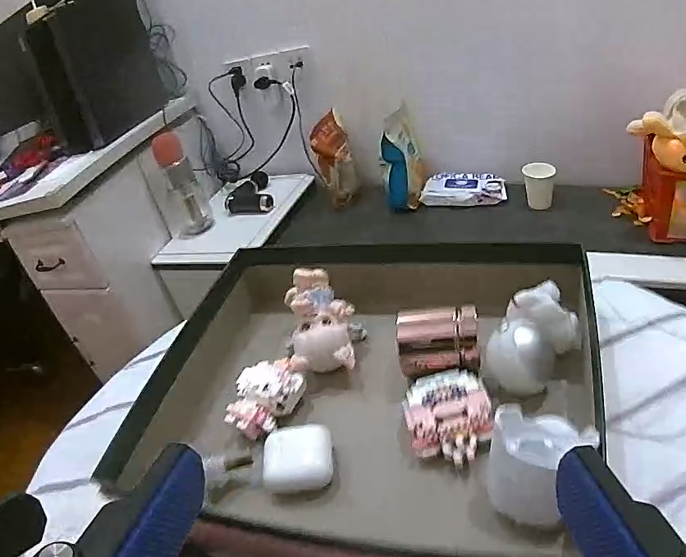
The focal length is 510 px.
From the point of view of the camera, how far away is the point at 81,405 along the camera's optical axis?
1.495 meters

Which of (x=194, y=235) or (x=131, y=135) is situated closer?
(x=131, y=135)

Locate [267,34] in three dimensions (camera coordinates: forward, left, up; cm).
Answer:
(115.5, 19.6, 61.0)

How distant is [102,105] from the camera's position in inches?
42.01

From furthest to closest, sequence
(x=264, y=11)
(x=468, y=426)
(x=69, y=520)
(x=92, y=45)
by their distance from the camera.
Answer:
(x=264, y=11) > (x=92, y=45) > (x=69, y=520) > (x=468, y=426)

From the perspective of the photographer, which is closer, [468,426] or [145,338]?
[468,426]

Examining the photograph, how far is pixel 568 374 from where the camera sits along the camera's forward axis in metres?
0.308

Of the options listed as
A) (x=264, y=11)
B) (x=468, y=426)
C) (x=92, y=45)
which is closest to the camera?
(x=468, y=426)

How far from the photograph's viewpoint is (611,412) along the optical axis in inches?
10.96

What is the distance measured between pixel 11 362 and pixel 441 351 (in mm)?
1885

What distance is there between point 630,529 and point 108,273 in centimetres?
116.2

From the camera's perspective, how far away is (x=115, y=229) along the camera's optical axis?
1.086m

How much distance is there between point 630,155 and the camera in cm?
102.6

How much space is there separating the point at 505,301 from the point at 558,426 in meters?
0.144

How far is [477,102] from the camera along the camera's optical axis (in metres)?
1.097

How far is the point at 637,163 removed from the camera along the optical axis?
103.0 cm

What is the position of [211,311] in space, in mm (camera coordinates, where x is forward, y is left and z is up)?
(391, 104, -25)

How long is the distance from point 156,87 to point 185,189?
31.8 cm

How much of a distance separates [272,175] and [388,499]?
4.006ft

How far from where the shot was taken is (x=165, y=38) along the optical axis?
4.062ft

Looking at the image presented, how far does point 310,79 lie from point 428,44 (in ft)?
1.020

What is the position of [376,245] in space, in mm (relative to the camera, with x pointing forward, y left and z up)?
(391, -25, 25)
